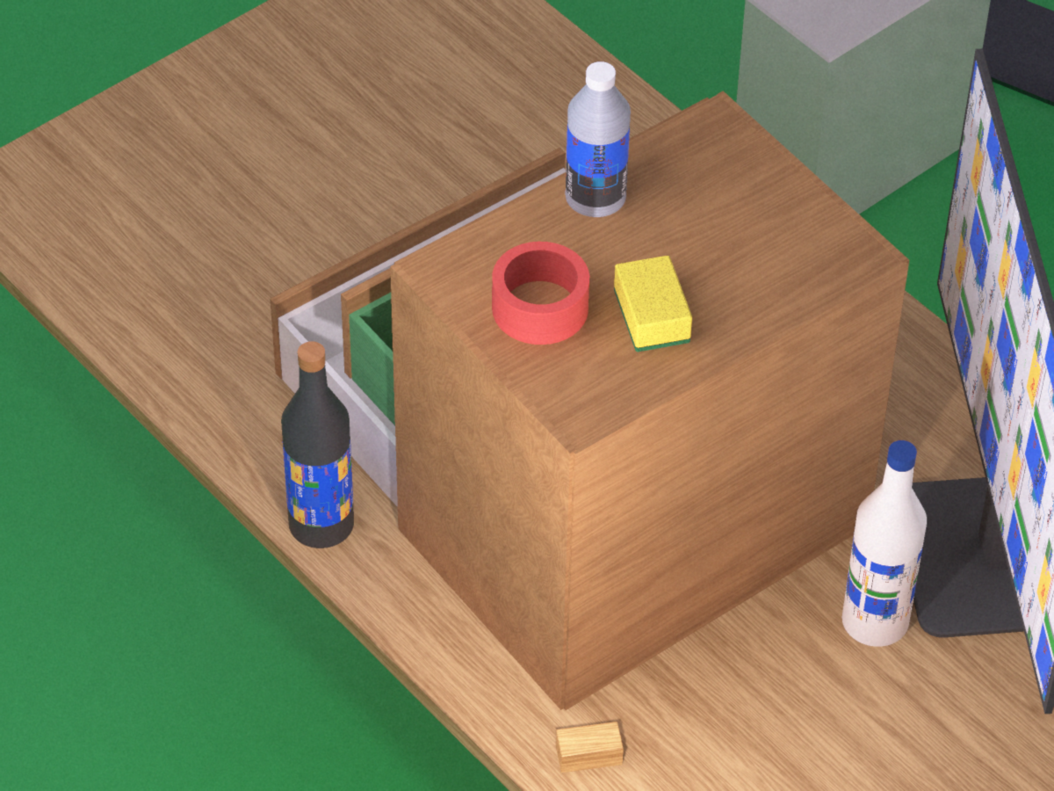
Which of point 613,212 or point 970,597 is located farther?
point 970,597

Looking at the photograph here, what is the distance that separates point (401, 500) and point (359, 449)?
0.362 feet

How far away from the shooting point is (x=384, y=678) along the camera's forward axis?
455.8cm

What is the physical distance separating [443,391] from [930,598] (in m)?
0.64

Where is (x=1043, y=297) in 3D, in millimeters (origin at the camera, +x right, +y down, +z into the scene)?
(527, -100, 3257)

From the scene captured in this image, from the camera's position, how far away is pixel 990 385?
3.53 metres

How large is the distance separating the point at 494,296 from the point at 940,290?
70.7cm

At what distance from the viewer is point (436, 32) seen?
166.59 inches

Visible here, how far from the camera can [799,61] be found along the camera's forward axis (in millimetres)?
4854

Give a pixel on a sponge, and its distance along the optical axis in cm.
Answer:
(653, 303), 326.8 cm

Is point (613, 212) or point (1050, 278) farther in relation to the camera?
point (1050, 278)

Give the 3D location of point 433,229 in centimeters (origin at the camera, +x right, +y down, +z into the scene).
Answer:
(-11.2, -19.8, 382.1)

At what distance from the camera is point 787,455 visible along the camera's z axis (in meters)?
3.47

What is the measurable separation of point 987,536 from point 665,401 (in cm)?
57.9

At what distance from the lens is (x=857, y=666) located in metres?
3.58

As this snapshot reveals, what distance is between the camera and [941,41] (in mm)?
4990

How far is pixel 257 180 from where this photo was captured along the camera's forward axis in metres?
4.05

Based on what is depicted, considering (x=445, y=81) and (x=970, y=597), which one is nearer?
(x=970, y=597)
